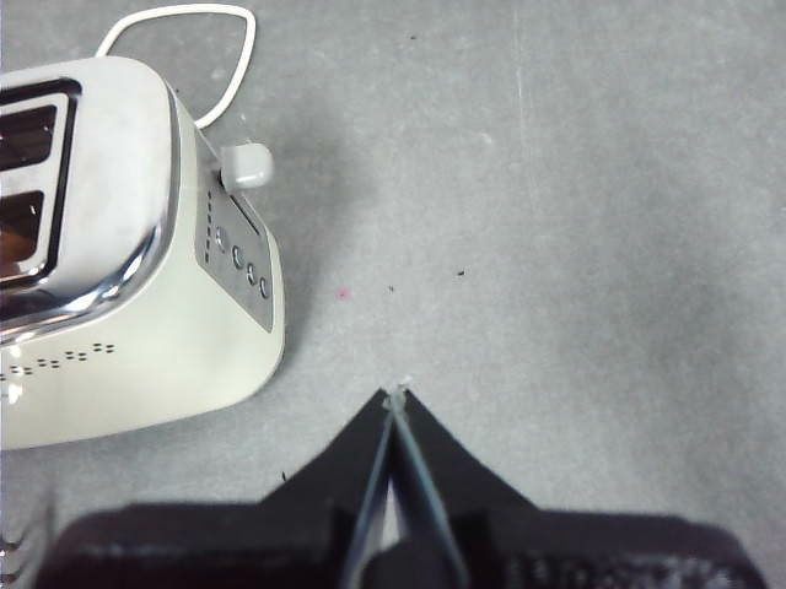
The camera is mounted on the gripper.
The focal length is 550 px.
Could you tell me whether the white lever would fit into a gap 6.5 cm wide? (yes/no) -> yes
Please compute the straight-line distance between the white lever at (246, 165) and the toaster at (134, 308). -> Straight-line distance, the white lever to the toaster: 10.4 cm.
